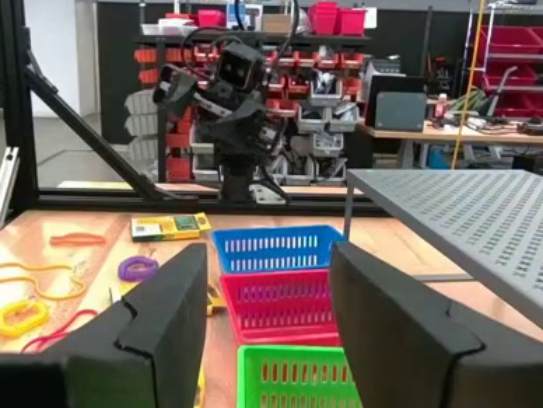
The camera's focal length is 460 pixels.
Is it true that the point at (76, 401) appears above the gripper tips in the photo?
No
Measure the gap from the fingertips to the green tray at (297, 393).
About 25.7 centimetres
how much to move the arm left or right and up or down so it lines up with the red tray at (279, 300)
Right 4.5 centimetres, down 21.5 centimetres
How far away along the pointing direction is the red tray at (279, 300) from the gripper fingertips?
About 28.9 centimetres
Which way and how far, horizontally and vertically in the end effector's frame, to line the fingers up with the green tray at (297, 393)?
Right 4.2 centimetres, down 20.0 centimetres
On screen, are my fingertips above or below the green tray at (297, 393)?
Above
